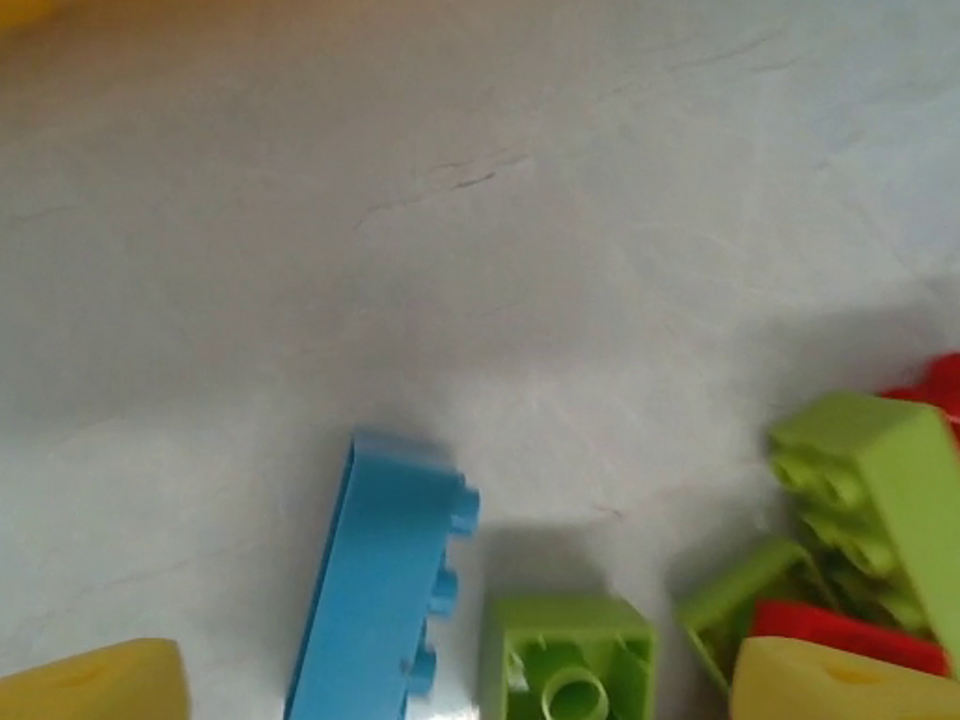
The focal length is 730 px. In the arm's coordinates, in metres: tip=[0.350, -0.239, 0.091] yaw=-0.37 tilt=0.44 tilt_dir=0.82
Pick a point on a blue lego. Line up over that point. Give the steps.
Blue lego: pixel (403, 502)
Spot straight below the gripper: (422, 591)
Gap right in the picture ≈ -0.003 m
Gap up in the picture ≈ 0.016 m
Picture right, in the arm's axes = (cos(yaw), sin(yaw)) = (cos(-0.37), sin(-0.37)) = (0.932, -0.362)
Picture up, in the arm's axes = (-sin(yaw), cos(yaw)) = (0.362, 0.932)
Move = gap right × picture right + gap up × picture up = -0.003 × (0.932, -0.362) + 0.016 × (0.362, 0.932) = (0.003, 0.016) m
Goal = tip + move = (0.350, -0.239) + (0.003, 0.016) = (0.353, -0.223) m
Length of the move = √(0.003² + 0.016²) = 0.016 m
Lined up before the move (within 0.02 m)? 0.016 < 0.02, so yes
